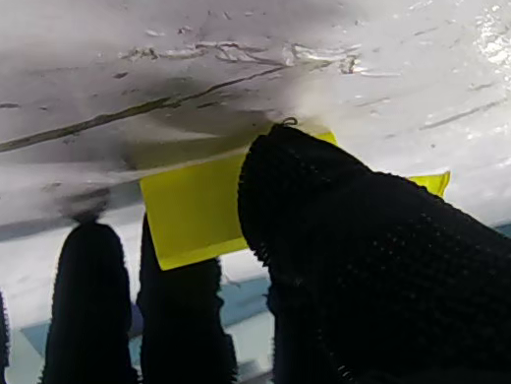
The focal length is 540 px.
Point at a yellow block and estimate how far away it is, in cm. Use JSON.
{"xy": [189, 193], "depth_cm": 9.9}
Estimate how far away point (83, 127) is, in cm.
8.4
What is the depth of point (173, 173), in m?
0.099
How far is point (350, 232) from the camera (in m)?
0.064
